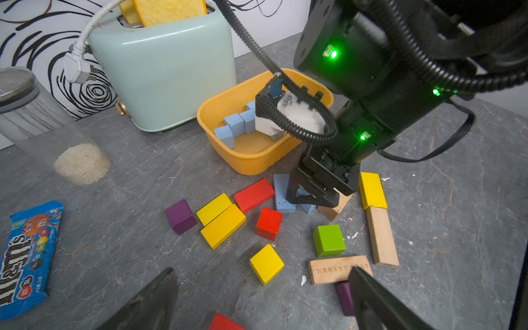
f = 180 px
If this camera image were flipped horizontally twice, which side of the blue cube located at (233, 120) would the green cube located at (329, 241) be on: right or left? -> right
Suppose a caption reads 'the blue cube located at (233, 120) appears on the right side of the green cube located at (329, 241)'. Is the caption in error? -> yes
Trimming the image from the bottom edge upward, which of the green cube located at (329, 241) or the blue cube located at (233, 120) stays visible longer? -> the blue cube
